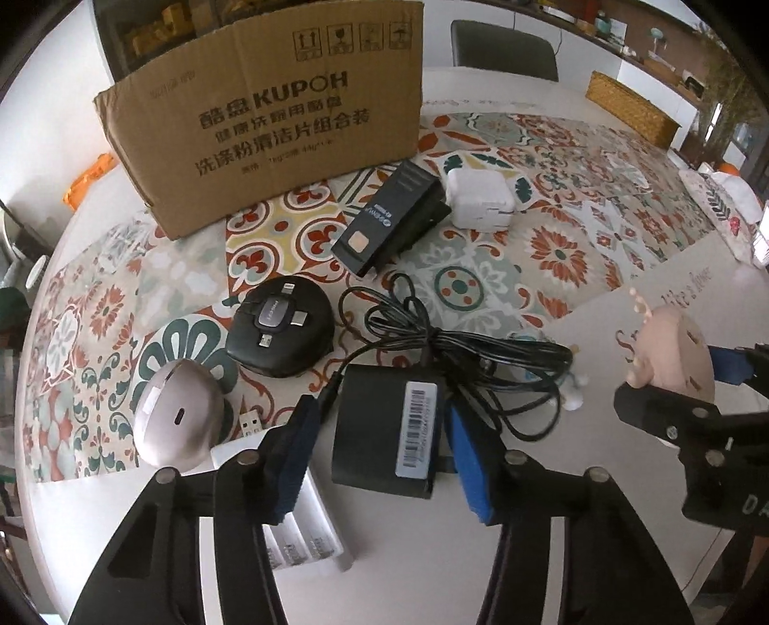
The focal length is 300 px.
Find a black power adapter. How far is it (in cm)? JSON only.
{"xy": [370, 433], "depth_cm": 10.7}
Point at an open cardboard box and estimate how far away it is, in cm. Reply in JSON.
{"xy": [269, 116], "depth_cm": 15.1}
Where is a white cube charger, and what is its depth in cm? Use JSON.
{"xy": [481, 197], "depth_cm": 17.1}
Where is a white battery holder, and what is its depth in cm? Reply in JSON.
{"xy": [313, 529], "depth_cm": 10.7}
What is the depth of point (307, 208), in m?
0.208
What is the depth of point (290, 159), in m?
0.191
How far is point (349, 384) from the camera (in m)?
0.115
